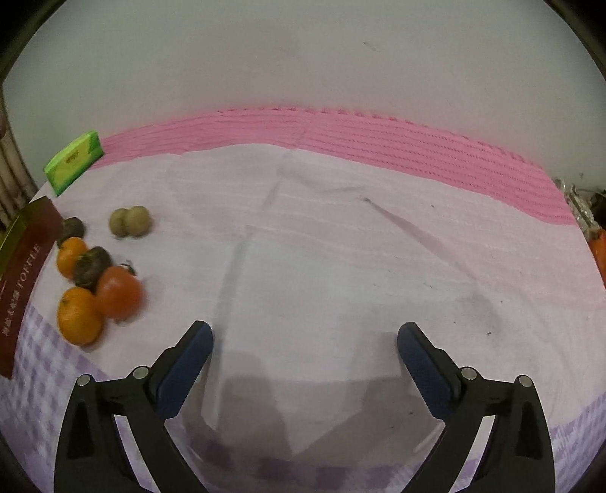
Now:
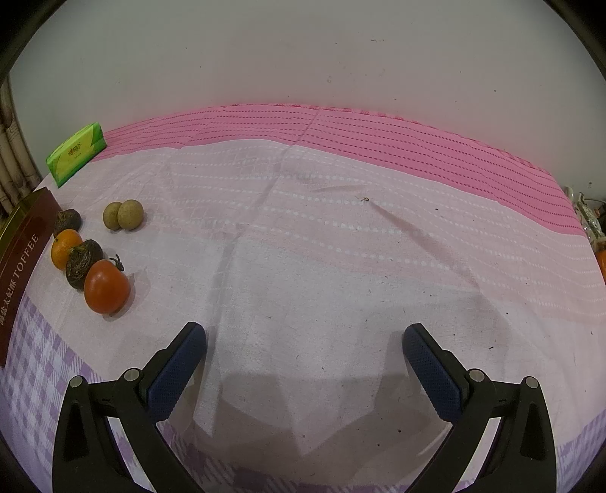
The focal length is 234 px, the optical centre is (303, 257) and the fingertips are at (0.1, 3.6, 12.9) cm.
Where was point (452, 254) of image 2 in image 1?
[449, 249]
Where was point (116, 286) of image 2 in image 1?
[130, 291]
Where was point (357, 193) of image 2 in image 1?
[357, 194]
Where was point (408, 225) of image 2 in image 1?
[407, 223]
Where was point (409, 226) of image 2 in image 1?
[408, 224]
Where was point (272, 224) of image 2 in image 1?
[279, 225]
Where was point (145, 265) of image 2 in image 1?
[156, 269]
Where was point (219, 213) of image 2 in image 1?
[227, 216]
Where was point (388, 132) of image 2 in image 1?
[383, 133]
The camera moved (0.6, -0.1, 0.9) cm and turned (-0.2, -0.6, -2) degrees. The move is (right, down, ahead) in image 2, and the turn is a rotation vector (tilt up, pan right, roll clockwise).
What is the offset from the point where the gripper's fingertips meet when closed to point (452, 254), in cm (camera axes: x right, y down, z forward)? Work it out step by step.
Same point in image 1: (449, 249)
Lens distortion: too large to triangulate
Depth ≈ 13.5 cm
Right of the camera ≈ 10.1 cm
Down from the camera ≈ -0.2 cm
From the fingertips = (right, down, depth) - fingertips = (10.1, -0.2, 13.5) - (0.1, 3.6, 12.9) = (10.0, -3.8, 0.6) cm
Between the fingers? no
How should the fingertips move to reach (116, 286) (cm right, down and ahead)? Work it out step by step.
Same point in image 1: (130, 291)
Lens distortion: too large to triangulate
Depth ≈ 10.6 cm
Right of the camera ≈ -11.1 cm
Down from the camera ≈ 1.7 cm
From the fingertips = (right, down, depth) - fingertips = (-11.1, 1.7, 10.6) - (0.1, 3.6, 12.9) = (-11.2, -1.9, -2.3) cm
Between the fingers? no
